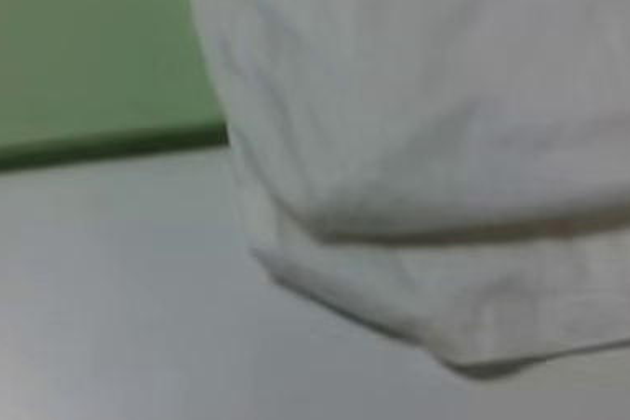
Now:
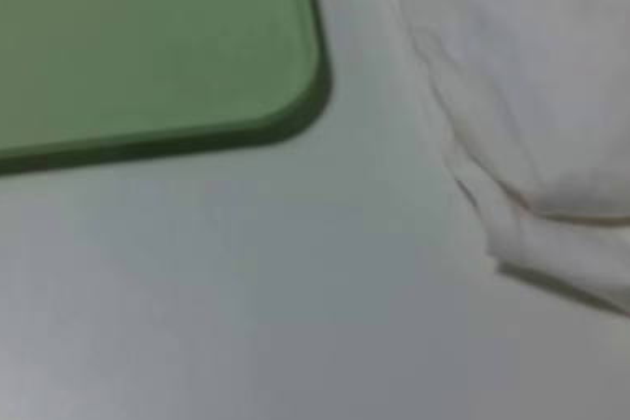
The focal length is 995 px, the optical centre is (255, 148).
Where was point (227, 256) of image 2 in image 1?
[191, 214]
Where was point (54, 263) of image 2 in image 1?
[8, 227]
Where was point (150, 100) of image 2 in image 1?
[102, 48]
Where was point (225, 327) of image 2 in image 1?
[191, 289]
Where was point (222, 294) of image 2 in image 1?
[187, 254]
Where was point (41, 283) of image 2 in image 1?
out of view
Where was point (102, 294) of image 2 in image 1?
[60, 259]
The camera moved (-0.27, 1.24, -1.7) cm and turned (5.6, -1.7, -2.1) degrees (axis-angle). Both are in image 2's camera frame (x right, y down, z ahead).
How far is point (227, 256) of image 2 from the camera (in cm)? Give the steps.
In image 1: (191, 214)
Lens distortion: small
Without the rotation = (191, 214) rotated by (-5.6, 1.7, 2.1) degrees = (216, 311)
Shift in y = 311 - 256 = 55 px
Pixels from centre = 311 - 148 = 163 px
Depth = (focal length × move down - pixels from centre × move ahead) / shift = (995 × 1.24 - 163 × (-1.7)) / 55 = (1233.8 - (-277.1)) / 55 = 1510.9 / 55 = 27.5 cm
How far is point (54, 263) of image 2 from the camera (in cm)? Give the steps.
In image 1: (8, 227)
Lens distortion: small
Without the rotation = (8, 227) rotated by (-5.6, 1.7, 2.1) degrees = (32, 316)
Shift in y = 316 - 263 = 53 px
Pixels from centre = 316 - 148 = 168 px
Depth = (focal length × move down - pixels from centre × move ahead) / shift = (995 × 1.24 - 168 × (-1.7)) / 53 = (1233.8 - (-285.6)) / 53 = 1519.4 / 53 = 28.7 cm
